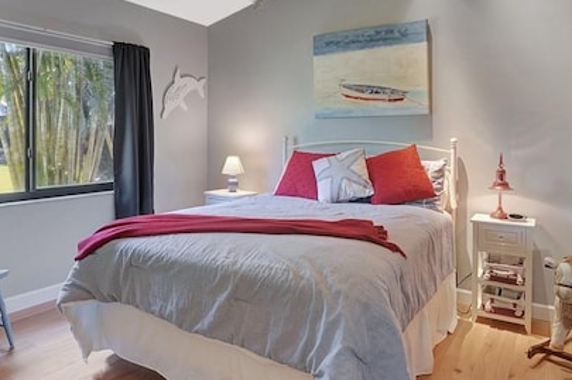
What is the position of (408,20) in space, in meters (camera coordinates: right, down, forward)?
(0.99, -1.37, 3.53)

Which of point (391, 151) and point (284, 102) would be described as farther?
point (284, 102)

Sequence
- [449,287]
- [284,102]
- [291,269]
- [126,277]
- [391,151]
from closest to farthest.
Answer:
[291,269], [126,277], [449,287], [391,151], [284,102]

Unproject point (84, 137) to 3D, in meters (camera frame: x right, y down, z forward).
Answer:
(-1.75, -0.45, 3.70)

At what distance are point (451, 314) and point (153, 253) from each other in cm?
195

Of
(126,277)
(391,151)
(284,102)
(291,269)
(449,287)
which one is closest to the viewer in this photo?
(291,269)

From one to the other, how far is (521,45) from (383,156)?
121 centimetres

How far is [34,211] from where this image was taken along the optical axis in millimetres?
3275

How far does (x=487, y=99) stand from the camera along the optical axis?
323 cm

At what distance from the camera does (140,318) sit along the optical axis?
217cm

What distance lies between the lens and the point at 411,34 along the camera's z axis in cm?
347

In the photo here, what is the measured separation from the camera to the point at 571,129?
9.75 ft

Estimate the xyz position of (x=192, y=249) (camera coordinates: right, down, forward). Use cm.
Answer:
(-43, 27, 199)

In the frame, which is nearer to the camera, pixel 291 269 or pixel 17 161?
pixel 291 269

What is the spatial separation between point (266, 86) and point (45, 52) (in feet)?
6.41

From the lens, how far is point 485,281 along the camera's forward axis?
3.00m

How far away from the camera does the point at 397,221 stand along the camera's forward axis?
2538 mm

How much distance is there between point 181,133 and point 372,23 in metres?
2.13

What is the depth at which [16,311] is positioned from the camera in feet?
10.3

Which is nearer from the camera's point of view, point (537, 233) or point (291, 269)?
point (291, 269)

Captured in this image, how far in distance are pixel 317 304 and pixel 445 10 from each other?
109 inches

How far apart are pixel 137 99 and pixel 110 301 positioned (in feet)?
7.16

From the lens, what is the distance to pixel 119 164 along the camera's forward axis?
3803 mm
